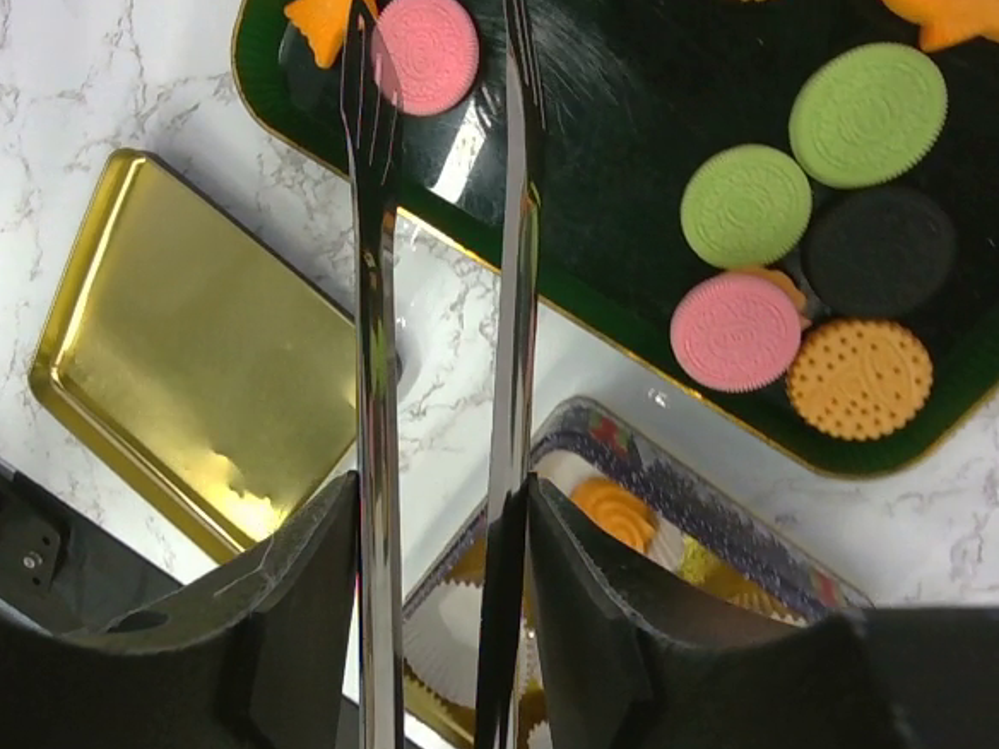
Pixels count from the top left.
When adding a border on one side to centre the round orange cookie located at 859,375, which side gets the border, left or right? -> right
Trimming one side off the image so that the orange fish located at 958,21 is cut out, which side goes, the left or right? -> right
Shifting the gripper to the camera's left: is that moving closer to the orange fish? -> no
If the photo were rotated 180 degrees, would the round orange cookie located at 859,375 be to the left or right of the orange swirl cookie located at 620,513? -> left
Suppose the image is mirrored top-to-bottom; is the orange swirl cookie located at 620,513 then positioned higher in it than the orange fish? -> yes
